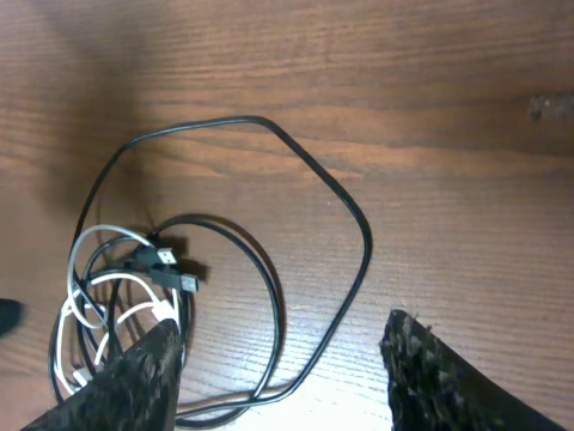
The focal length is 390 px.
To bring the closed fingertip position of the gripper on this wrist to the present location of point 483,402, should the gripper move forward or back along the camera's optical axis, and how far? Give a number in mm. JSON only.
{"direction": "back", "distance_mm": 36}

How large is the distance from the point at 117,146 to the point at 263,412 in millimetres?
244

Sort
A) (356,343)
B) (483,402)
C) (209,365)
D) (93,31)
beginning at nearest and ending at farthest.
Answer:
(483,402) → (356,343) → (209,365) → (93,31)

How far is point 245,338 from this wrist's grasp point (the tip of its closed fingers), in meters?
0.194

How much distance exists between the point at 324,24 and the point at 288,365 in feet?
0.805

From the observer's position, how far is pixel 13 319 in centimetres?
20.7

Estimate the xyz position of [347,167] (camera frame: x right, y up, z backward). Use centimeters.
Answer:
(4.1, 3.3, -26.9)

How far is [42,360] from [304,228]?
0.874ft

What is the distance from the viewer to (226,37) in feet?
1.011

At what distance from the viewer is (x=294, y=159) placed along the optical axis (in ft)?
0.921

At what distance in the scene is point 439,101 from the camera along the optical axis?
0.836 ft

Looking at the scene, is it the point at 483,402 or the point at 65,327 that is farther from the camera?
the point at 65,327

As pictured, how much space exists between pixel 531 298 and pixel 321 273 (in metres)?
0.125

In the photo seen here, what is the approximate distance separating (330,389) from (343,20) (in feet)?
0.843

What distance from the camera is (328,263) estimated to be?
26.7 centimetres

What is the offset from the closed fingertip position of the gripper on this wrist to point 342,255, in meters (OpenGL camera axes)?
(0.041, 0.007, -0.169)

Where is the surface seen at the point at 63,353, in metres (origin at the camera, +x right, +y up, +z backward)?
(-0.194, -0.120, -0.329)

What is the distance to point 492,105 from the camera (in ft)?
0.804

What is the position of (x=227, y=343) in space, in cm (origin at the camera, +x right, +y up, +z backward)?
(-4.4, -9.3, -28.4)

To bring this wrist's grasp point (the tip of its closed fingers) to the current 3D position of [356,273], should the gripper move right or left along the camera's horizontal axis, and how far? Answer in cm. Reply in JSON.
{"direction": "right", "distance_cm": 5.0}

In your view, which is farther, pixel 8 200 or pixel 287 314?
pixel 8 200

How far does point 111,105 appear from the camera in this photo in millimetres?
337

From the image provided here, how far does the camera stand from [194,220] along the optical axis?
299mm

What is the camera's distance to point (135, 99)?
32.9cm

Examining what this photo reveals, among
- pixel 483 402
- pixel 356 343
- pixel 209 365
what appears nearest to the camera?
pixel 483 402

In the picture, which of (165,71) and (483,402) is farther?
(165,71)

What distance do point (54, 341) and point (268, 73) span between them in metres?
0.292
